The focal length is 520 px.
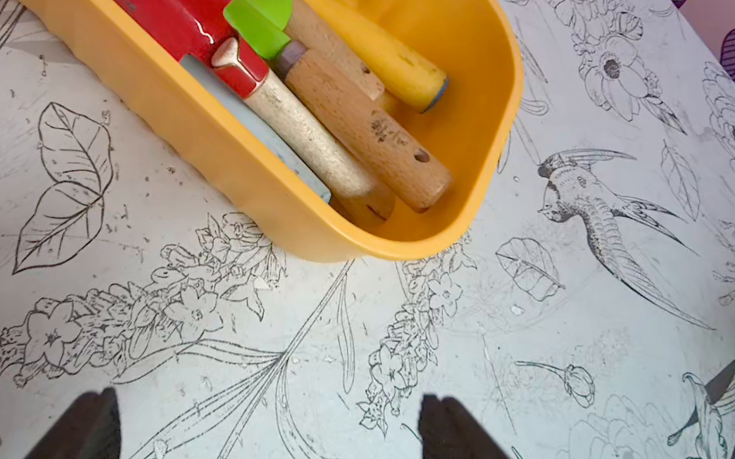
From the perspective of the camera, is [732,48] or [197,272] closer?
[197,272]

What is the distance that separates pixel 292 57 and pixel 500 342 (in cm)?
17.3

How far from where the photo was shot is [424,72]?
0.862 ft

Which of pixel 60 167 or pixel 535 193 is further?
pixel 535 193

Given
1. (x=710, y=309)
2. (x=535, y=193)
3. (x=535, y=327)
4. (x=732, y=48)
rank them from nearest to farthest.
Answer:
1. (x=535, y=327)
2. (x=535, y=193)
3. (x=710, y=309)
4. (x=732, y=48)

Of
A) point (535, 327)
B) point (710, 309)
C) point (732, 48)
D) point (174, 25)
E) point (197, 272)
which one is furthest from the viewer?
point (732, 48)

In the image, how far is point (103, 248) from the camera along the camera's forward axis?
0.635 ft

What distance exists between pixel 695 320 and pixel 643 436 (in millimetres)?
99

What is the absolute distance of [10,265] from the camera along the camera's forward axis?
17.4 cm

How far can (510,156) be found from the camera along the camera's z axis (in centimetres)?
34.3

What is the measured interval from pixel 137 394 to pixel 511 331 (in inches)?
7.59

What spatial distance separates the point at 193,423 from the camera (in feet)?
0.659

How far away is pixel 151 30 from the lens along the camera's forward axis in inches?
7.19

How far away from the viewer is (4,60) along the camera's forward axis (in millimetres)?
185

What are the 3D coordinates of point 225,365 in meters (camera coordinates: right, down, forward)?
(-0.058, 0.050, 0.212)

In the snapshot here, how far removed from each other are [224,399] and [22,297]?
0.084 metres

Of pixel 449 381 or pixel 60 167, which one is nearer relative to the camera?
pixel 60 167

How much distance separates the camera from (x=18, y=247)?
0.177m

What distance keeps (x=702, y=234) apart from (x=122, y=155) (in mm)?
408

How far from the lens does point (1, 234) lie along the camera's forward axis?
0.572 ft

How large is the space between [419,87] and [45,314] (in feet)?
0.628

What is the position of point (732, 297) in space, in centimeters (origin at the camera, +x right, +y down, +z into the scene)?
(24.6, 3.8, 42.6)

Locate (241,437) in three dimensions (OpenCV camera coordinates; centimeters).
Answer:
(-5.0, 7.3, 21.0)
